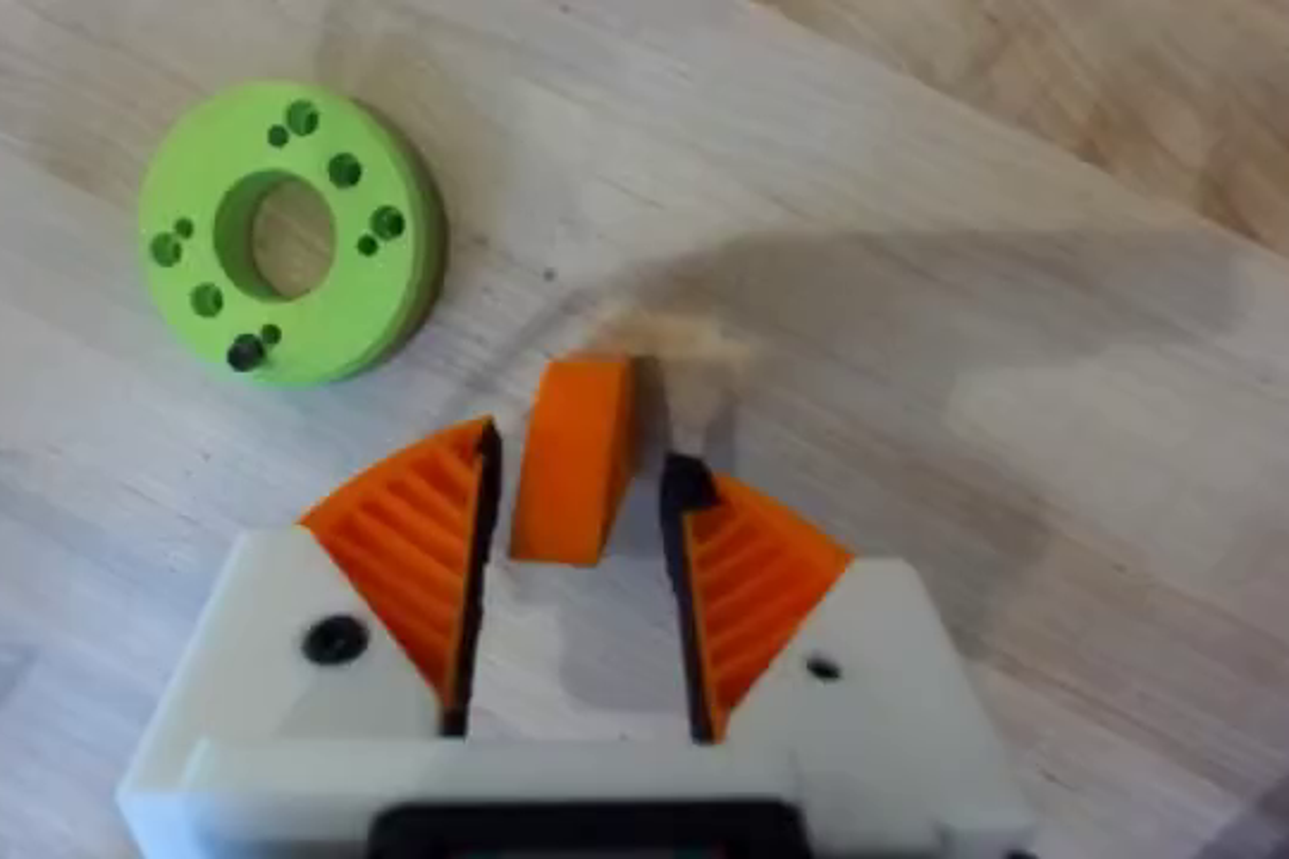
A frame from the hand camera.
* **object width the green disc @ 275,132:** 0.089 metres.
